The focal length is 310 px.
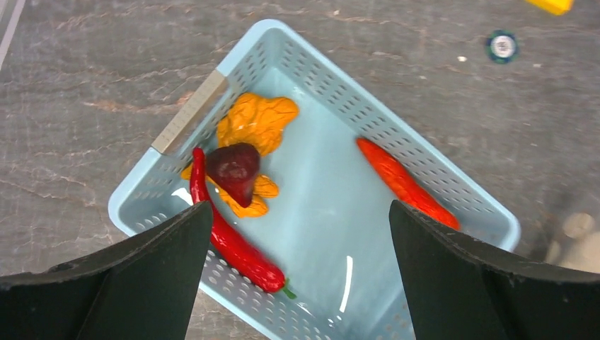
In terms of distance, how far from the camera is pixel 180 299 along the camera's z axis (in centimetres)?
11.0

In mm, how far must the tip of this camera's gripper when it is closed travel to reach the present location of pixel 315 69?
165

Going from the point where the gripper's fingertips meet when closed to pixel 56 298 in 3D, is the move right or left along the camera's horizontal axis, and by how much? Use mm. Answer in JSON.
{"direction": "left", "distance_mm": 44}

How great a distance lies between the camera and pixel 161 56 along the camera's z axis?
320mm

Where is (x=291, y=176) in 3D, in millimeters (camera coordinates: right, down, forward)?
(-14, 6, 330)

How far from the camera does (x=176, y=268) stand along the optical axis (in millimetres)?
107

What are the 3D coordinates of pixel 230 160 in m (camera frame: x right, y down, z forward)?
(-0.063, -0.009, 0.260)

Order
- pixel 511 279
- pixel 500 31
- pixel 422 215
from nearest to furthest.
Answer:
1. pixel 511 279
2. pixel 422 215
3. pixel 500 31

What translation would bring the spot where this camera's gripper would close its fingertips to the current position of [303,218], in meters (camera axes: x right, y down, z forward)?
(0.000, 0.033, 0.181)

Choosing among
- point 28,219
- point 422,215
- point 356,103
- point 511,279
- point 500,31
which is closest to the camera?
point 511,279

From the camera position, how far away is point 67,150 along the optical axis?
1.011 feet

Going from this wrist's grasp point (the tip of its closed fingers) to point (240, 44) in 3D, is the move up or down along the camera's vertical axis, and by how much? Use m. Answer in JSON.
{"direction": "up", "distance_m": 0.120}

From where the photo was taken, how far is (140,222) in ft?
0.832

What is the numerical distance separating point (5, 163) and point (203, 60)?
0.725ft

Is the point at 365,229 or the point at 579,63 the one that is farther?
the point at 579,63

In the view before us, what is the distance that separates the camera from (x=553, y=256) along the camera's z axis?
366 millimetres

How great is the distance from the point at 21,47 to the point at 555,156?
60.5 cm

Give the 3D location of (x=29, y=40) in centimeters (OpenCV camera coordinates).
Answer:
(-27.9, -13.2, 30.7)

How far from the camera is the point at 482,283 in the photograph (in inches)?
2.86

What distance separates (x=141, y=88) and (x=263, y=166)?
0.151 metres

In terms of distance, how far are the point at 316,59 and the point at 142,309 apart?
22.3 centimetres

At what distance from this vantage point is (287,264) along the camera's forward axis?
0.328 metres

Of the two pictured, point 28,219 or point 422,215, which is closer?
point 422,215

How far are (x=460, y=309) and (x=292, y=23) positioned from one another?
0.327m

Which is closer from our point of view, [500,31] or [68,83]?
[68,83]

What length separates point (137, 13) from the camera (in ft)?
1.044

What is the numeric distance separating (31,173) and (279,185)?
0.816 ft
